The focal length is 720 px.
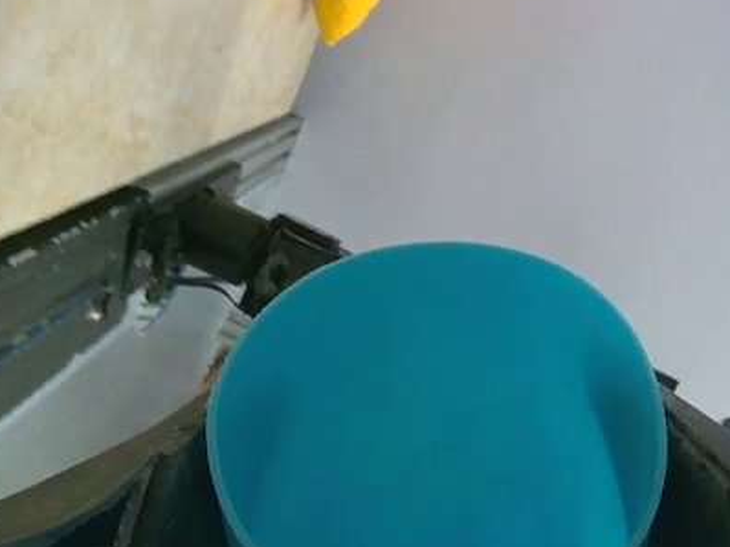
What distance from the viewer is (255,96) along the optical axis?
0.658 meters

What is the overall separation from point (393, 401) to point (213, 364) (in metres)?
0.877

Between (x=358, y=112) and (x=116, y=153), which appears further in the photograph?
(x=358, y=112)

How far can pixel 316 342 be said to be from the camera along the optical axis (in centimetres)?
15.1

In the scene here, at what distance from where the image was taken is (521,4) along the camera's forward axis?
30.90 inches

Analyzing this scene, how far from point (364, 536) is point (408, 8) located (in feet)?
2.428

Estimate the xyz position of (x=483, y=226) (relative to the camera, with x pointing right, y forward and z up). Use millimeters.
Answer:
(146, 870, 57)

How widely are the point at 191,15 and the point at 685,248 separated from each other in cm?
63.0

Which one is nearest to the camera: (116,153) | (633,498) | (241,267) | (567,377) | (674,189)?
(633,498)

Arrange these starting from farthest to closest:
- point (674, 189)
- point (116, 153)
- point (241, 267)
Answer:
point (674, 189), point (241, 267), point (116, 153)

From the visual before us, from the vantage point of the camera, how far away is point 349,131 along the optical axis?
2.844 ft

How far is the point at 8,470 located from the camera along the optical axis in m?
0.481

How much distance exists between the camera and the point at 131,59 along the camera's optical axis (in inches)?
15.89

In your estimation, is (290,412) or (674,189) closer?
(290,412)

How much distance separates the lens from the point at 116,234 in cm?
48.6

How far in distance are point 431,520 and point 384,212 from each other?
73.7 cm

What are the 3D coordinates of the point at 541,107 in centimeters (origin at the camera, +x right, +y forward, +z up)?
(20.4, 81.3, 19.1)

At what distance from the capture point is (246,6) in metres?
0.534

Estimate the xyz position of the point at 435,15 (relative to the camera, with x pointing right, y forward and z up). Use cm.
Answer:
(8.0, 80.7, 28.9)

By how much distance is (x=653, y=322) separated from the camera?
33.96 inches

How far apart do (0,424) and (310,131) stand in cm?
52.9

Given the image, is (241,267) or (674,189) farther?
(674,189)

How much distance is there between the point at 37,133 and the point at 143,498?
11.84 inches
